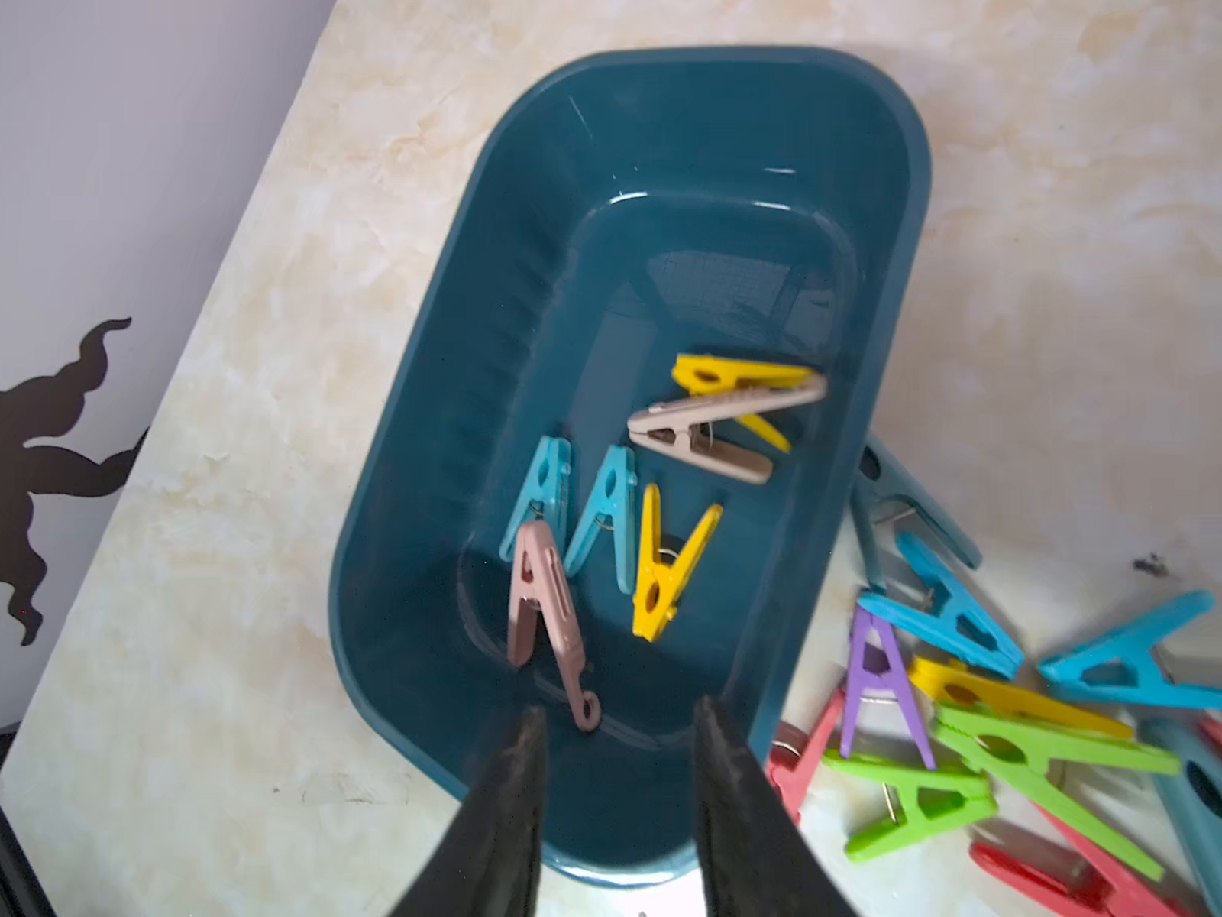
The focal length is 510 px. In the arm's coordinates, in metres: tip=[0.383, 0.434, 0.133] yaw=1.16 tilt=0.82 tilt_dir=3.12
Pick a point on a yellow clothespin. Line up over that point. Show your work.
Yellow clothespin: pixel (660, 581)
Spot straight below the gripper: (734, 673)
Gap right in the picture: about -0.024 m
Gap up in the picture: about 0.031 m
Picture right, in the arm's axes = (cos(yaw), sin(yaw)) = (cos(1.16), sin(1.16)) = (0.399, 0.917)
Picture up, in the arm's axes = (-sin(yaw), cos(yaw)) = (-0.917, 0.399)
Move = gap right * picture right + gap up * picture up = -0.024 * (0.399, 0.917) + 0.031 * (-0.917, 0.399) = (-0.038, -0.010) m
Goal = tip + move = (0.383, 0.434) + (-0.038, -0.010) = (0.345, 0.424) m
Distance to move = sqrt((-0.038)^2 + (-0.010)^2) = 0.039 m
Already lined up (within 0.02 m)? 0.039 >= 0.02, so no
